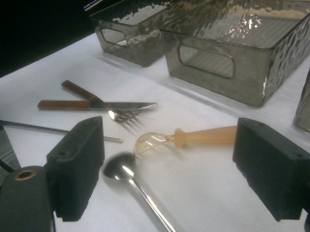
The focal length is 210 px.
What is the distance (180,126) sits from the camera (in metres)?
0.255

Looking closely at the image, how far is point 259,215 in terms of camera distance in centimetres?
16.9

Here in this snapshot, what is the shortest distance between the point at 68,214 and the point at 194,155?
168 mm

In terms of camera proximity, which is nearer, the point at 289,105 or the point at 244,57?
the point at 244,57

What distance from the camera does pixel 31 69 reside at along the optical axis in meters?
0.465

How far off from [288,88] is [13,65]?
4.438 feet

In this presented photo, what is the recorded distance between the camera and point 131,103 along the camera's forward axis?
0.965ft

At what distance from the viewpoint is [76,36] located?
49.86 inches

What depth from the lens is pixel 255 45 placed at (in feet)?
1.149

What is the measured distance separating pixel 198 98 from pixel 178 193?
0.447ft

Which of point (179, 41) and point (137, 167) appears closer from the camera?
point (137, 167)

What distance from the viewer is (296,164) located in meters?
0.066

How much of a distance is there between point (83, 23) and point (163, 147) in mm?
1254

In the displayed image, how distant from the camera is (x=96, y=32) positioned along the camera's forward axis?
428 mm

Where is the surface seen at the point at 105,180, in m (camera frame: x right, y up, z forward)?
(-0.052, -0.068, 0.220)

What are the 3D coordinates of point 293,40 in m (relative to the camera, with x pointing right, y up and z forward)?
(0.148, 0.082, 0.228)

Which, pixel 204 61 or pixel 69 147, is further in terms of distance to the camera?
pixel 204 61
